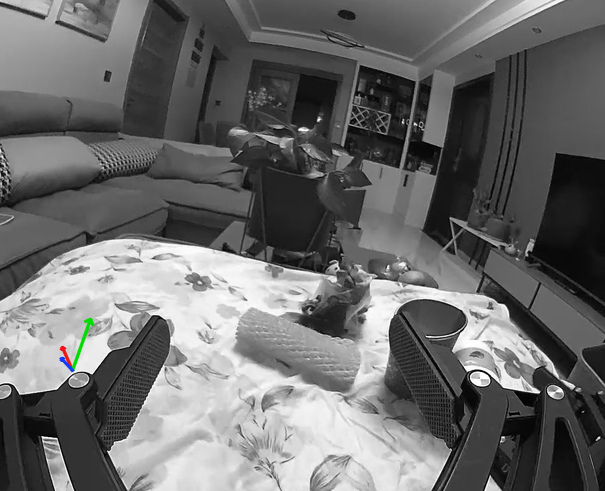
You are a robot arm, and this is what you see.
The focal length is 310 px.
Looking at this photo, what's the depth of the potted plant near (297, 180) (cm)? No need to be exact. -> 54 cm
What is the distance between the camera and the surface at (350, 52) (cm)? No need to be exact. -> 417 cm
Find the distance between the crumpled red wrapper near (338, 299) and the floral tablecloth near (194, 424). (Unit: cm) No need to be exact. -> 21 cm
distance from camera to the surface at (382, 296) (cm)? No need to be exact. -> 45 cm
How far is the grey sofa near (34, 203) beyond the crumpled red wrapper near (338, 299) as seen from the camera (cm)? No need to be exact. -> 55 cm
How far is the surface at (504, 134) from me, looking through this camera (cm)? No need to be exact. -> 254 cm
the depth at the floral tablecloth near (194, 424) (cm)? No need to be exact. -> 18 cm
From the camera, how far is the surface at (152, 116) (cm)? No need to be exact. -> 273 cm
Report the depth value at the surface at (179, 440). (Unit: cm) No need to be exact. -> 16 cm
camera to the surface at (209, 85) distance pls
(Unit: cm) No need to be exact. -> 430 cm
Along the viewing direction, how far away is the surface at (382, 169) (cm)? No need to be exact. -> 473 cm
